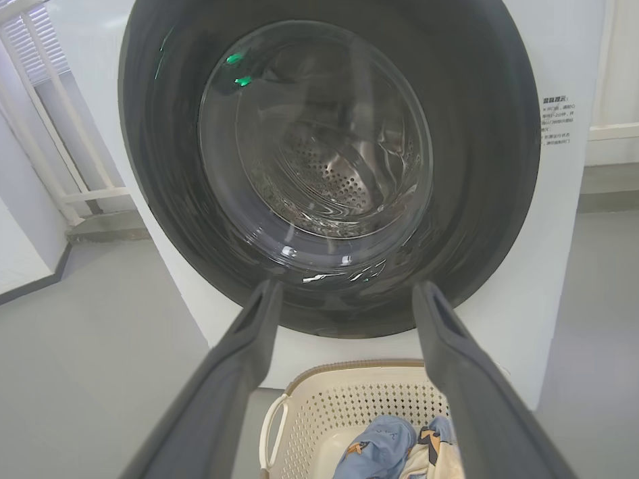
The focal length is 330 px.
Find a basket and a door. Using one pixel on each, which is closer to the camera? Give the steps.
Basket: pixel (338, 405), depth: about 55.6 cm
Door: pixel (487, 162), depth: about 31.2 cm
Compare the depths: 31.2 < 55.6
Closer to the camera: door
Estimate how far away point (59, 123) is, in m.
1.463
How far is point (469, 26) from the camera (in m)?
0.257
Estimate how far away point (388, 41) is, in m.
0.297
